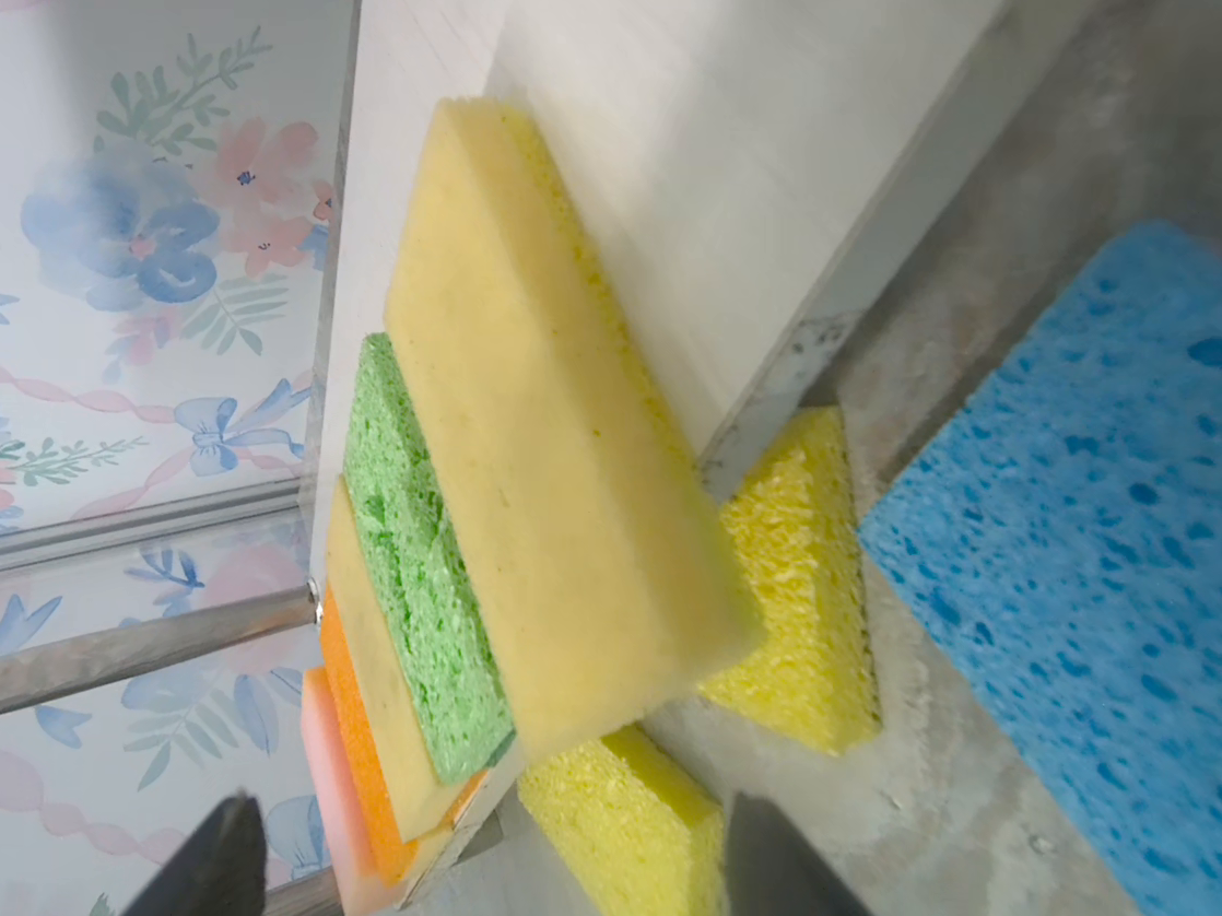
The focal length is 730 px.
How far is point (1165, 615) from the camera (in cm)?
11.6
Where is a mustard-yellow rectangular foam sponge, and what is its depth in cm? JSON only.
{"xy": [610, 590], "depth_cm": 12.9}
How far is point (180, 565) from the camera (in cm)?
86.3
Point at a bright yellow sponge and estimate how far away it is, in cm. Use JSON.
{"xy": [800, 685], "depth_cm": 18.2}
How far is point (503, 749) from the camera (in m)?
0.197
